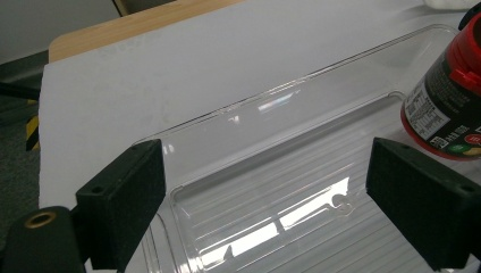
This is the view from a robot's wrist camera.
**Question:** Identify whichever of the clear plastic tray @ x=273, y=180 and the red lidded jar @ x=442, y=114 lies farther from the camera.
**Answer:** The clear plastic tray

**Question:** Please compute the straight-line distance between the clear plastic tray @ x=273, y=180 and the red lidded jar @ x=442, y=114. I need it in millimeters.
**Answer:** 126 mm

